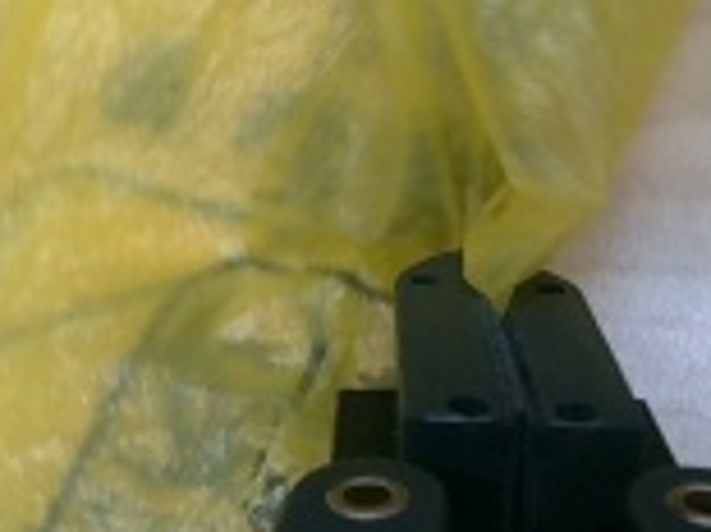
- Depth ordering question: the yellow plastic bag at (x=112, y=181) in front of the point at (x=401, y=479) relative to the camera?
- no
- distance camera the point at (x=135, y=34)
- approximately 128 mm
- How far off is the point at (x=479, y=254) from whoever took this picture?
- approximately 104 mm
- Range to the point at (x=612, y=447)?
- approximately 76 mm
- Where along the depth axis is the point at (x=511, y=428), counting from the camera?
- approximately 77 mm
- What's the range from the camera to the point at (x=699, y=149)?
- approximately 128 mm
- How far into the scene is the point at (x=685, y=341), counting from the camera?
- approximately 118 mm
